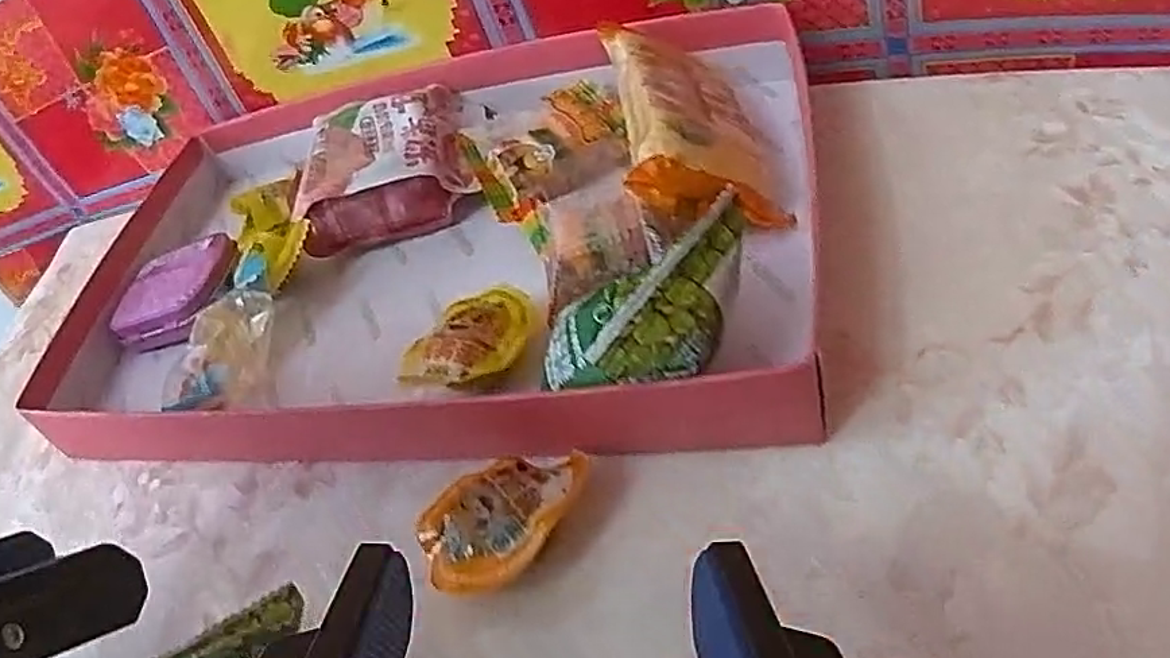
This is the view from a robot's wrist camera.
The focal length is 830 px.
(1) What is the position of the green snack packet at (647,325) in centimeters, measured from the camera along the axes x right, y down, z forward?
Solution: (1.9, -0.5, 17.7)
